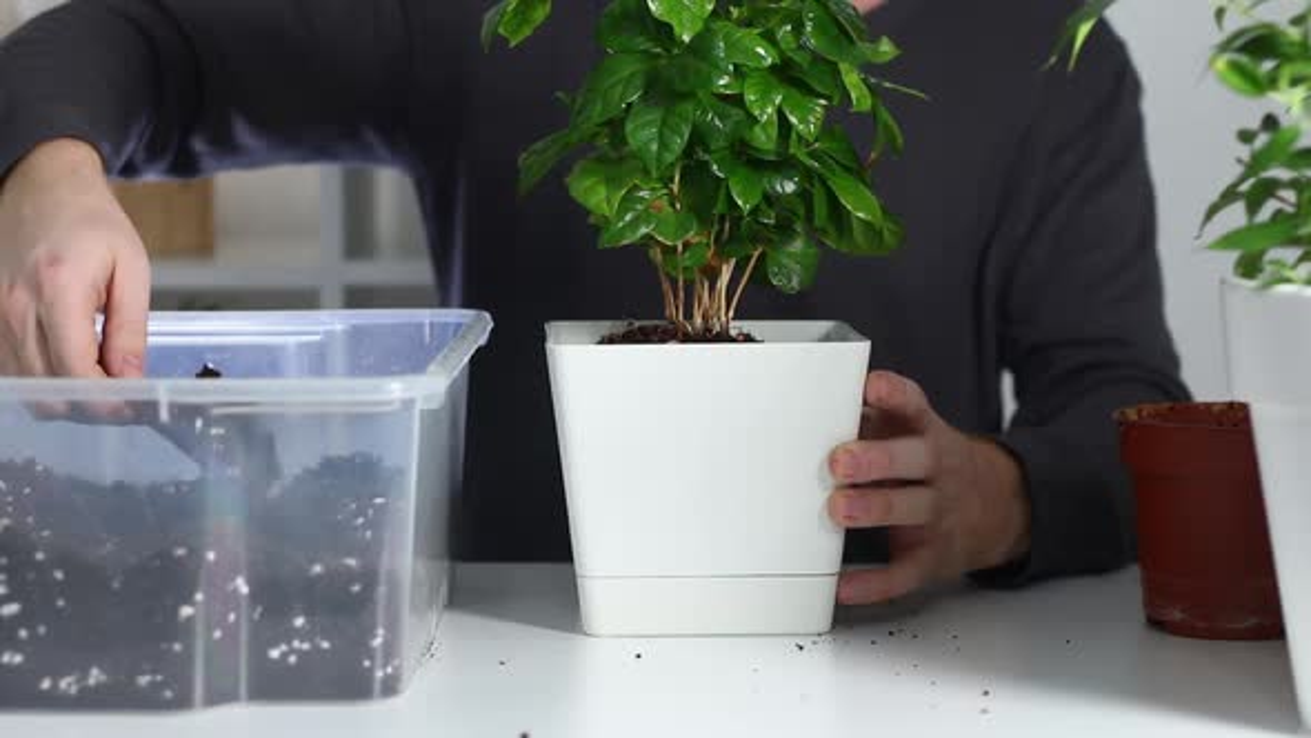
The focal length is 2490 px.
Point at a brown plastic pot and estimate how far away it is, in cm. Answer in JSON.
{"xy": [1201, 521], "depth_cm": 128.8}
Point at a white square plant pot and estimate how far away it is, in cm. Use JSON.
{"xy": [705, 476], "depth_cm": 125.3}
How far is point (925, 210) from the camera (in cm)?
180.0
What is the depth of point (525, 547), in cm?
182.1
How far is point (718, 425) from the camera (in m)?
1.243
